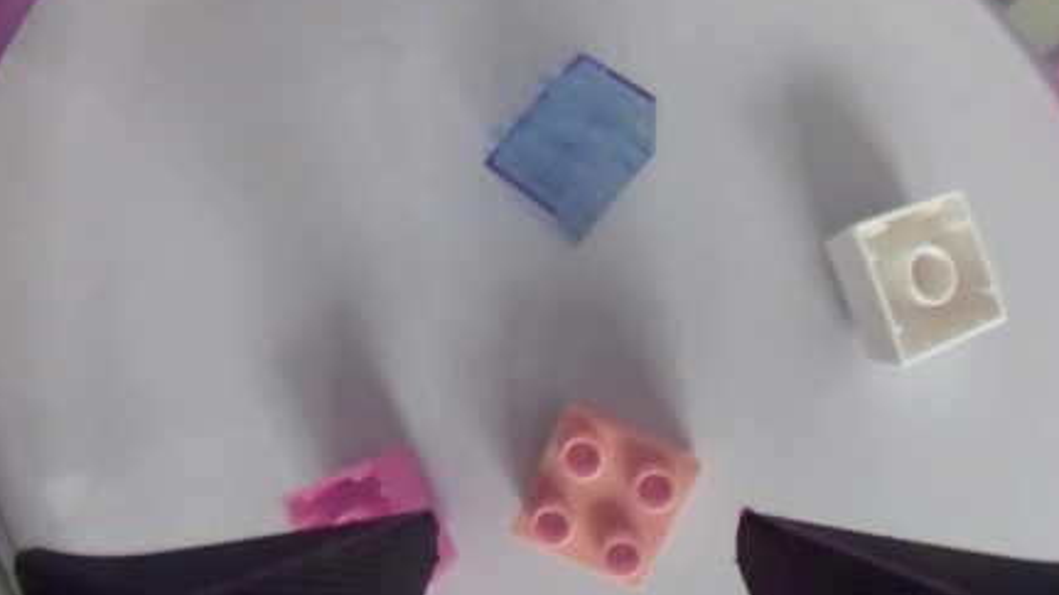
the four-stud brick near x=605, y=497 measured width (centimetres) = 3
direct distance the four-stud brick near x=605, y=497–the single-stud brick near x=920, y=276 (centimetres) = 8
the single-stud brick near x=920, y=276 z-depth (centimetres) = 11
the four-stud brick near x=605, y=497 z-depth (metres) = 0.11
